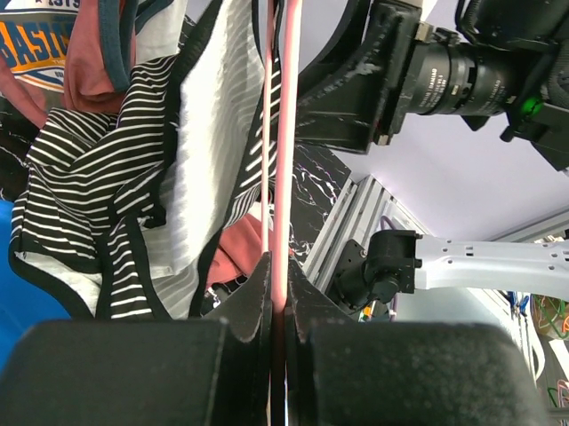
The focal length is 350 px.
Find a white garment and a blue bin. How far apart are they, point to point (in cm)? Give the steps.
White garment: at (158, 35), depth ≈ 40.9 cm
Blue bin: at (27, 305), depth ≈ 29.6 cm
Difference across the image ≈ 30.2 cm
Depth difference = 40.9 − 29.6 = 11.3 cm
Straight-line distance = √(difference across the image² + depth difference²) = √(30.2² + 11.3²) = 32.2 cm
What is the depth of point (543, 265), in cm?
40.2
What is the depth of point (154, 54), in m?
0.427
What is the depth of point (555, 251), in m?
0.408
